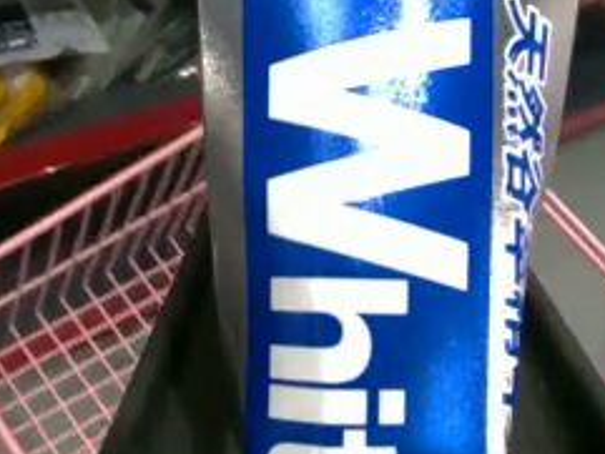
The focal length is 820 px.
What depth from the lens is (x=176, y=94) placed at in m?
0.97

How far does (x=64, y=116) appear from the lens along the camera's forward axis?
902 mm

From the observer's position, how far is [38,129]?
0.89 metres

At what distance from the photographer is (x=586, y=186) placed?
1.83m

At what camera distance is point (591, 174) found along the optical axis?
186.1 cm

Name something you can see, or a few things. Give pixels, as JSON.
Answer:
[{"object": "long silver toothpaste box", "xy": [390, 96]}]

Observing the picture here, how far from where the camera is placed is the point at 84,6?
0.93 metres

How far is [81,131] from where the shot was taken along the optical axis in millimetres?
914
